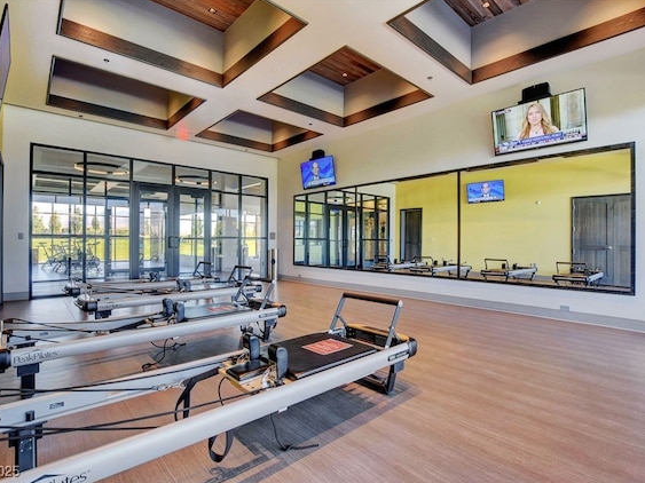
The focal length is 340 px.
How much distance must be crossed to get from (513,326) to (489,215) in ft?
18.3

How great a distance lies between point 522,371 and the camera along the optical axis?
3145 mm

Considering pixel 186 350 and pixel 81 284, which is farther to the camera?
pixel 81 284

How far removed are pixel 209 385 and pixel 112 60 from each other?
487cm

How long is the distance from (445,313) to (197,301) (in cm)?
441

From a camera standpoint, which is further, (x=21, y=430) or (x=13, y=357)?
(x=13, y=357)

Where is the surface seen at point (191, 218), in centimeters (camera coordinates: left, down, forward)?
(354, -64, 913)

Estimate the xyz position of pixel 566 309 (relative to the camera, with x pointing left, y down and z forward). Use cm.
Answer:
(-376, 105, 520)

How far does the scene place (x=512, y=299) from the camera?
226 inches

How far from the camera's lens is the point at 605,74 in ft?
15.9

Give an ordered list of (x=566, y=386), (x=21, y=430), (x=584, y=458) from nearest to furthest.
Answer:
(x=21, y=430) < (x=584, y=458) < (x=566, y=386)

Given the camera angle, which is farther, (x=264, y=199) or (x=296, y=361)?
(x=264, y=199)

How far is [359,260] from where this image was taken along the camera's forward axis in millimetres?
9448

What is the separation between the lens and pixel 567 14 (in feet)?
15.5

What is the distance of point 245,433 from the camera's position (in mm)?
2118

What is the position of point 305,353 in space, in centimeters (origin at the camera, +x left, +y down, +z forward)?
(12, 80, 243)

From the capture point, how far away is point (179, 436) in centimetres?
138

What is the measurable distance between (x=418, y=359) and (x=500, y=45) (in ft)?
16.7

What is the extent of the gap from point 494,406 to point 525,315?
12.1ft

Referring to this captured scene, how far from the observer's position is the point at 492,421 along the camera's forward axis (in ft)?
7.42

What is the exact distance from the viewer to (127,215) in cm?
804

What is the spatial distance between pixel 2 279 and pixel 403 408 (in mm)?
7720

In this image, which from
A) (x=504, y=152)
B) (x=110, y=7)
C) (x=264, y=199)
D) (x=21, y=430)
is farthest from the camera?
(x=264, y=199)
